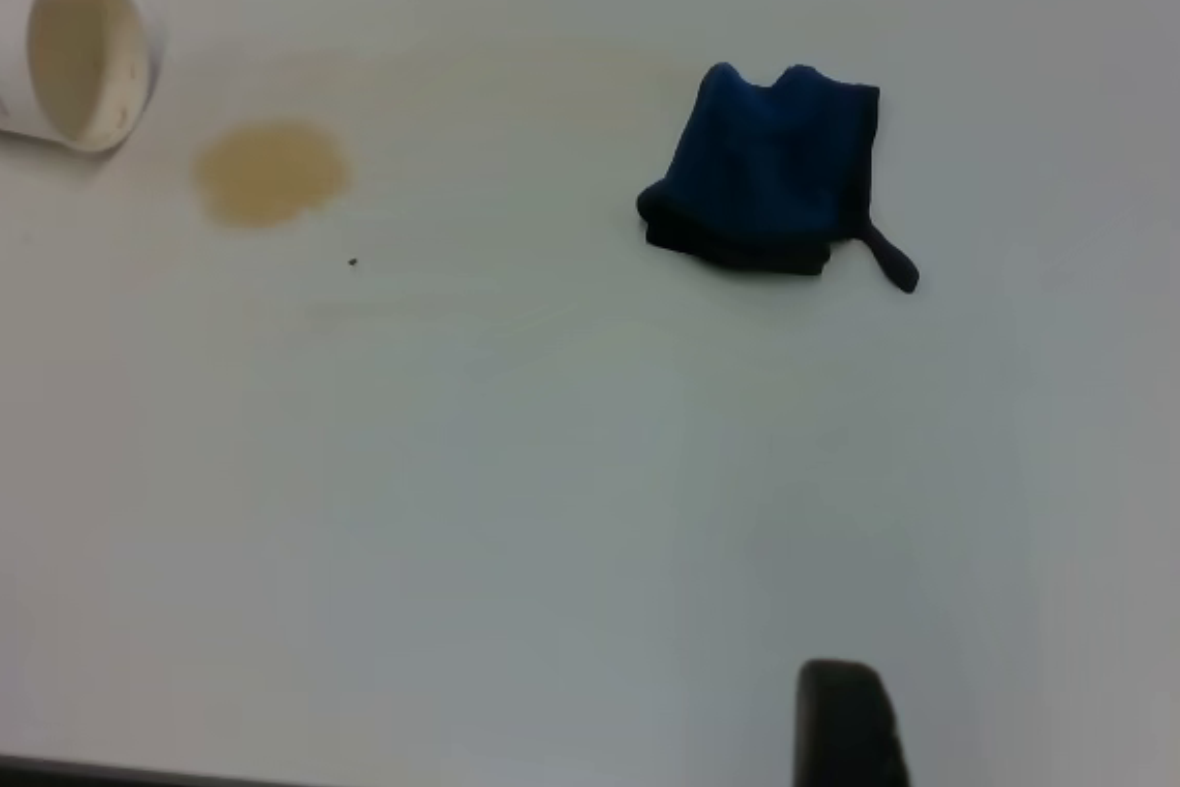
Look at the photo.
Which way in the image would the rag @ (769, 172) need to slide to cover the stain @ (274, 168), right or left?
Left
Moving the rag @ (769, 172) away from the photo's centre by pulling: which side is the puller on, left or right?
Right
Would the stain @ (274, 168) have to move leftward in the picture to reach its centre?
No
